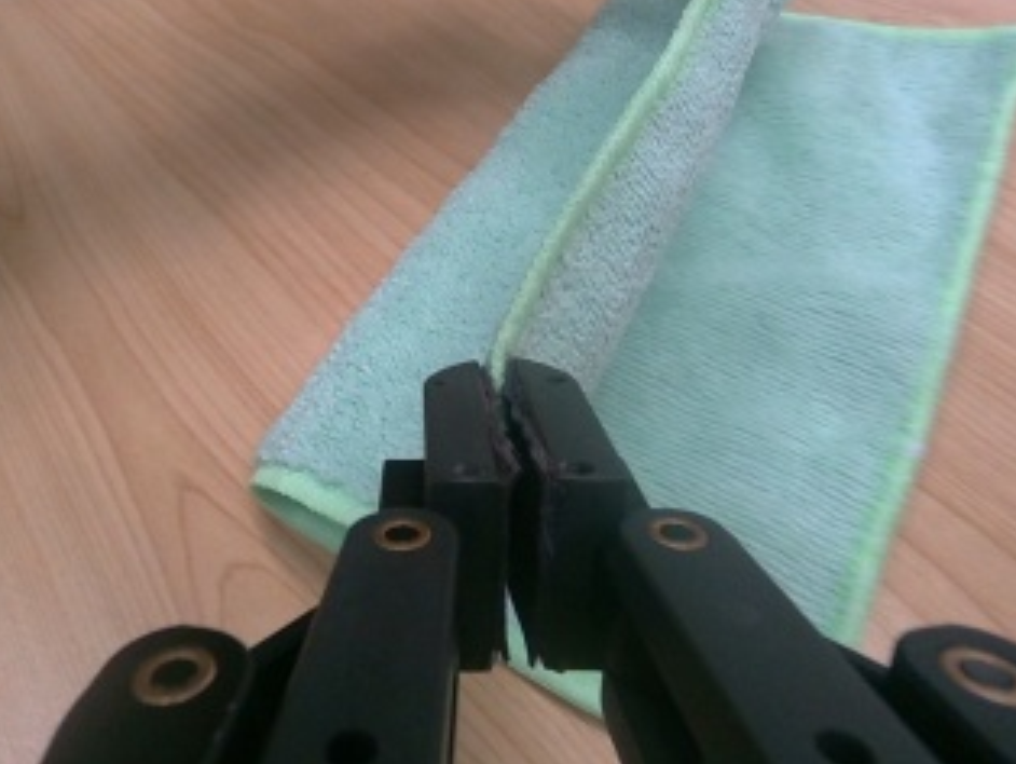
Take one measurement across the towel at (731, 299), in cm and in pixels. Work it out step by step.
Physical size: about 14.1 cm
Endpoints: (436, 214), (946, 362)
Size in pixels = sqrt((946 - 436)^2 + (362 - 214)^2) = 531 px
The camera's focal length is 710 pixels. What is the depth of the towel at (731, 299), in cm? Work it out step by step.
Depth = focal length * physical size / size in pixels = 710 * 14.1 / 531 = 18.9 cm
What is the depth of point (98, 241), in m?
0.246
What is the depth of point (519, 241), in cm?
20.1
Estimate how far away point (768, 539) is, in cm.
15.9
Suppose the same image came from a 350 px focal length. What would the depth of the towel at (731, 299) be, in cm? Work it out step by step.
Depth = focal length * physical size / size in pixels = 350 * 14.1 / 531 = 9.3 cm
